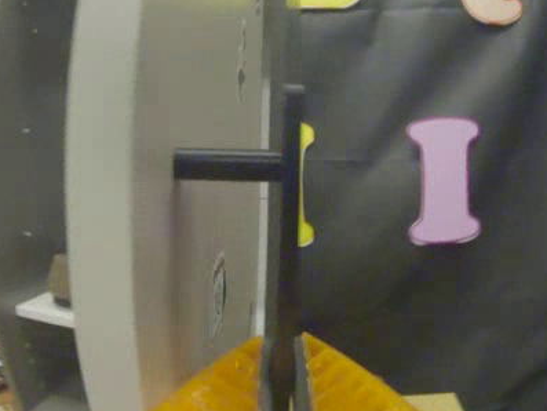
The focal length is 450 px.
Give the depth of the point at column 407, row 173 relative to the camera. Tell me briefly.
About 92.3cm from the camera.

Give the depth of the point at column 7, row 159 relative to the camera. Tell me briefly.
About 51.9cm from the camera.

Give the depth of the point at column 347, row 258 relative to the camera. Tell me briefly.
About 95.3cm from the camera.

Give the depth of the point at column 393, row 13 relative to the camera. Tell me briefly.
About 90.4cm from the camera.

